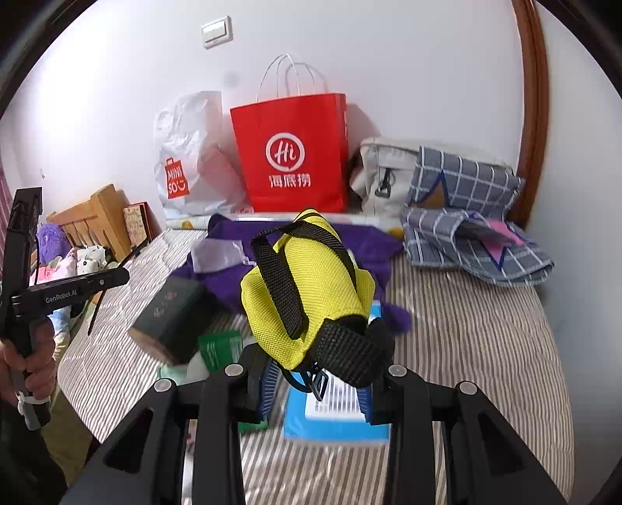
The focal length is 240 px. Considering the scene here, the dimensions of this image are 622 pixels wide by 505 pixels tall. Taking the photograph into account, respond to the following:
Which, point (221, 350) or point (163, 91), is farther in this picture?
point (163, 91)

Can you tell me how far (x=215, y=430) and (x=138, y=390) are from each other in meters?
0.32

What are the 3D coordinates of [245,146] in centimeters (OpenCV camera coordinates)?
(-15.4, -25.7, 46.2)

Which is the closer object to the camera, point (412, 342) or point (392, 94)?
point (412, 342)

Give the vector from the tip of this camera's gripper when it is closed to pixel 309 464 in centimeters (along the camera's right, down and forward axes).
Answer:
(-0.8, 16.6, 5.0)

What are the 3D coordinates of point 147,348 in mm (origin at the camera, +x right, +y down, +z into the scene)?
(-221, 111, 244)

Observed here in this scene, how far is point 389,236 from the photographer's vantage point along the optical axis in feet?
1.35

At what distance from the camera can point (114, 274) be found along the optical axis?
0.603 feet

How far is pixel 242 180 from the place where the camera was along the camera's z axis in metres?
0.57

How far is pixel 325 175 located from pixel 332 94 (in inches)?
6.70

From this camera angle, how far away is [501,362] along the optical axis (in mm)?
231

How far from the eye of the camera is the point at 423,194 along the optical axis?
403 mm

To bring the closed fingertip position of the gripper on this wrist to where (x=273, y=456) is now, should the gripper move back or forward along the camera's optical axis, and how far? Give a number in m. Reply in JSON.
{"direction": "forward", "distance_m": 0.058}

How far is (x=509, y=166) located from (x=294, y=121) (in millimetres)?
478

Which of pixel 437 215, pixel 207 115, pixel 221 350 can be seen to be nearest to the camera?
pixel 221 350

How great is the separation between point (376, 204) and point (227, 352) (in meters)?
0.40

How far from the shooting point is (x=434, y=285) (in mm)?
354

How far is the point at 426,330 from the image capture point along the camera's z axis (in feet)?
0.95

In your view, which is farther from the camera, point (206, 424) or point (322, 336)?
point (322, 336)

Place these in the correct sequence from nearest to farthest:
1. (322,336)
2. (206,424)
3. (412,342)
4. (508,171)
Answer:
(206,424), (322,336), (412,342), (508,171)

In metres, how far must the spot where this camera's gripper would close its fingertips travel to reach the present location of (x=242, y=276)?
0.30

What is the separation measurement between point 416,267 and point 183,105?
59.4 cm

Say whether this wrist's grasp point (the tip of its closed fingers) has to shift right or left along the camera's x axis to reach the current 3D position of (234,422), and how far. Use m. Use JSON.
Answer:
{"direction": "left", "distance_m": 0.024}

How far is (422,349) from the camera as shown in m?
0.27

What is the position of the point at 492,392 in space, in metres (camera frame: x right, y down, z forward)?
(0.219, 0.160, 0.204)

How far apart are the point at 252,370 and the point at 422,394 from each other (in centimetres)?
5.9

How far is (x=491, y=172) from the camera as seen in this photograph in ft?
1.14
